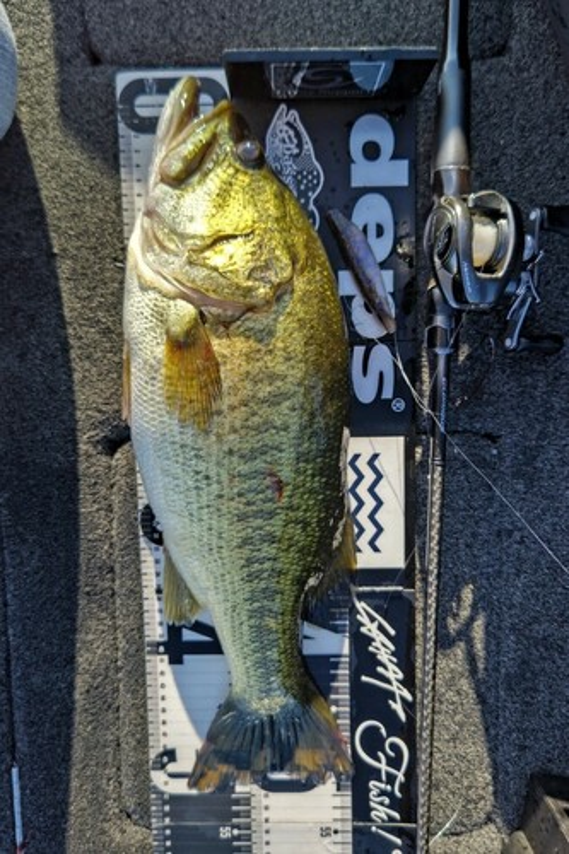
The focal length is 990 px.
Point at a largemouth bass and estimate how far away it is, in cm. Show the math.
Location: (238, 427)
Endpoints: (192, 79), (274, 771)
Span in pixels = √((274 - 192)² + (771 - 79)²) = 697 px
True span ≈ 46.7 cm
Depth = focal length · true span / span in pixels = 990 · 46.7 / 697 = 66.3 cm
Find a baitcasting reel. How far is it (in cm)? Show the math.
Location: (489, 260)
Endpoints: (451, 195), (544, 352)
Span in pixels = √((544 - 451)² + (352 - 195)²) = 182 px
True span ≈ 12.6 cm
Depth = focal length · true span / span in pixels = 990 · 12.6 / 182 = 68.5 cm
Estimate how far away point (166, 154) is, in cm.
65.5
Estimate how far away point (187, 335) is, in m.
0.645
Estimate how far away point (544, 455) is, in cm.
84.8
